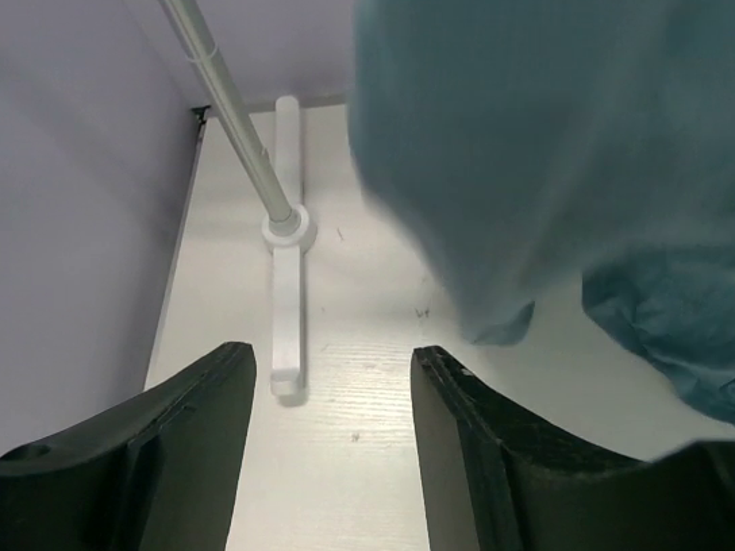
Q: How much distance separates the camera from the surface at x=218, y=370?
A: 11.1 centimetres
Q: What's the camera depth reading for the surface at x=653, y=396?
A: 45.9 centimetres
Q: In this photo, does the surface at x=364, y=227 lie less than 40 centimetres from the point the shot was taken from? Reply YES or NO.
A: NO
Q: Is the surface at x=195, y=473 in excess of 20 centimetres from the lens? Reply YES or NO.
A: NO
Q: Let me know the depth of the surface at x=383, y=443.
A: 48.0 centimetres
